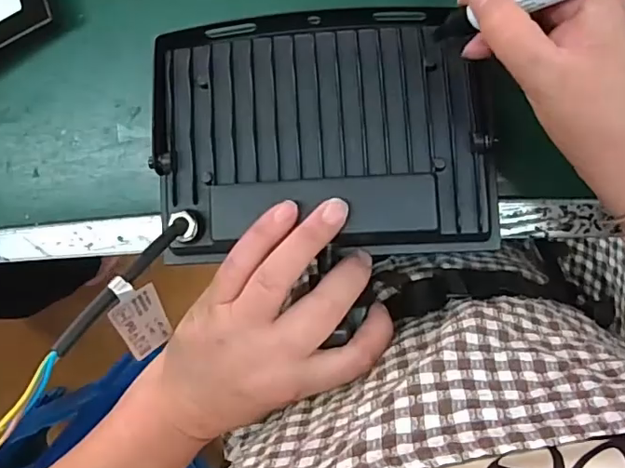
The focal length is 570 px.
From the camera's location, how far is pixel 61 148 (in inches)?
13.40

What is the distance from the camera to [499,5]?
20.8 centimetres

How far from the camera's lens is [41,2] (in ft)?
1.00

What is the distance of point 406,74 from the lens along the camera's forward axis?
29.2 centimetres

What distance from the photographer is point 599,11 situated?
19.6 centimetres

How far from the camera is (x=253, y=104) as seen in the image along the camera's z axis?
0.975 ft

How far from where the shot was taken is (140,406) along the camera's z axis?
29.8 centimetres

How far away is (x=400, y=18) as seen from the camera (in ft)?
0.97
